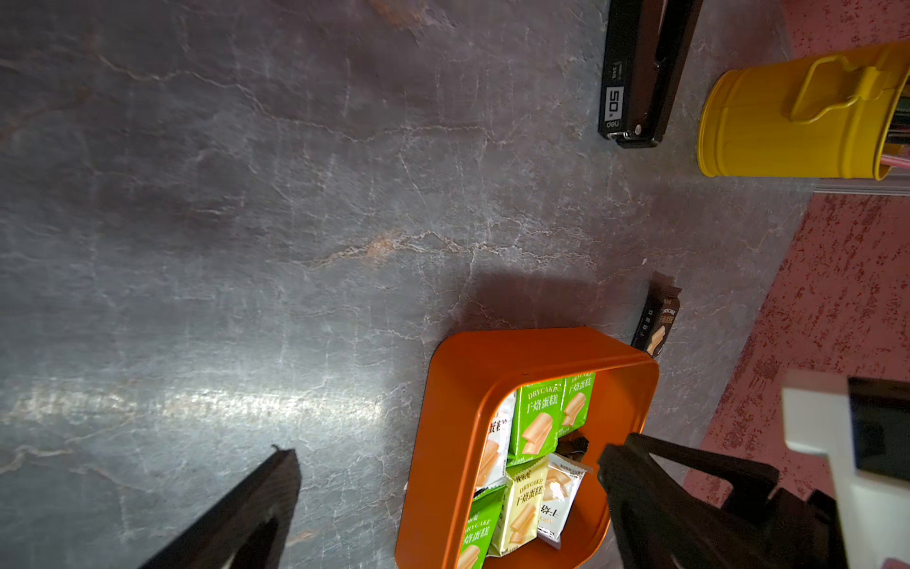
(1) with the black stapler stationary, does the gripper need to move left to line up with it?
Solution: no
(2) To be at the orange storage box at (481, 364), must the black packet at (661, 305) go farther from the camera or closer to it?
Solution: closer
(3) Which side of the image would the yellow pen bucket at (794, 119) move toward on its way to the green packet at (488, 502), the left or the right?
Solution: left
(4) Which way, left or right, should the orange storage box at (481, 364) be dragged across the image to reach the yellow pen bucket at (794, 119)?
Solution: right
